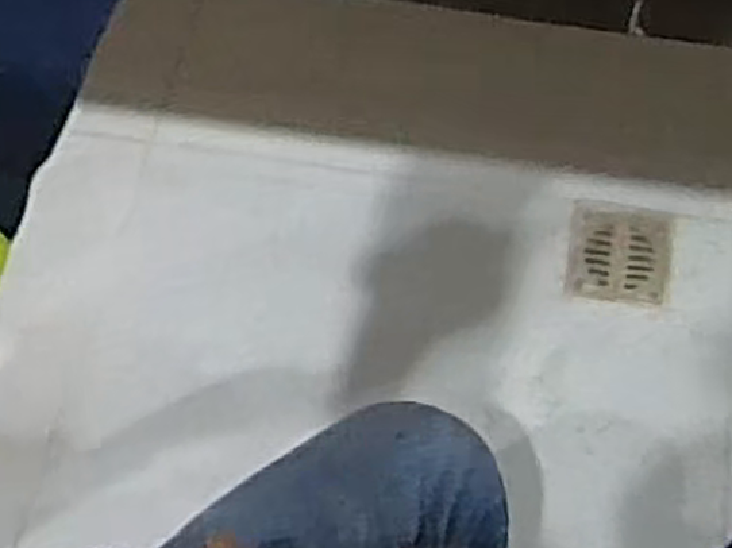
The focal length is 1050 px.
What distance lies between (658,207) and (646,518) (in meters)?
0.338

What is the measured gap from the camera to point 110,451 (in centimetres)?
102.8

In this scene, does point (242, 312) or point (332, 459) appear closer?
point (332, 459)

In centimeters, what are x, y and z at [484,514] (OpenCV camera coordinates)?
(8.2, 16.5, 72.8)

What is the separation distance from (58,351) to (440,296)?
0.359m

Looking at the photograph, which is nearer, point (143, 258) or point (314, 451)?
point (314, 451)

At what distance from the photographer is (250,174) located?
1.053 m

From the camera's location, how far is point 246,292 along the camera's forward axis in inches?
40.61

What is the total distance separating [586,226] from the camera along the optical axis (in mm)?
1068

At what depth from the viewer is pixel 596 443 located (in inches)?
38.47

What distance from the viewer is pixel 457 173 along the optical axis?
3.473 ft

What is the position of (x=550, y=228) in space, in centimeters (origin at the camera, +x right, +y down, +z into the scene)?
(18.6, -4.6, 104.9)

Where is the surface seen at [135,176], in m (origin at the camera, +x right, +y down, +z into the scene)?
(-0.220, -0.097, 1.058)

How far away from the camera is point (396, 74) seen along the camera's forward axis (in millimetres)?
1213

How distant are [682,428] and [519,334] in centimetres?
17.9

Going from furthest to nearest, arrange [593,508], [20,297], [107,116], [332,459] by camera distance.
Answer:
[107,116]
[20,297]
[593,508]
[332,459]

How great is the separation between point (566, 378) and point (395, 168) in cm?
27.1

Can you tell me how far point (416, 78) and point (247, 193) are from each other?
27.7 cm

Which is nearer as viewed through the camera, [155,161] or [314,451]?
[314,451]

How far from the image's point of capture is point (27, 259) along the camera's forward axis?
1047 millimetres

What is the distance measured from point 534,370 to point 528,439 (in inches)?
2.58

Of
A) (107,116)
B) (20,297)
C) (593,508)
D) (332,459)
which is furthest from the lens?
(107,116)

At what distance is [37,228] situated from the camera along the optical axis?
1.048 metres
